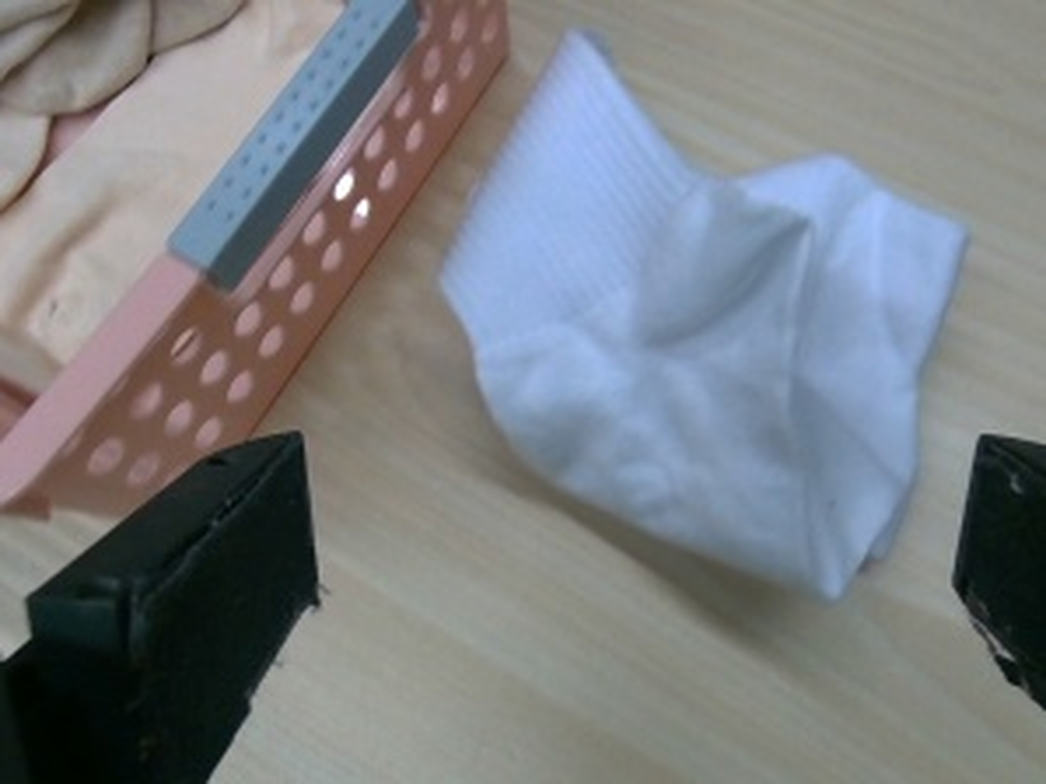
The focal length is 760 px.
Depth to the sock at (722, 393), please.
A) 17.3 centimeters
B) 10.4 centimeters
A

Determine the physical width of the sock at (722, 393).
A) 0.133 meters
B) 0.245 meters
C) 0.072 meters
A

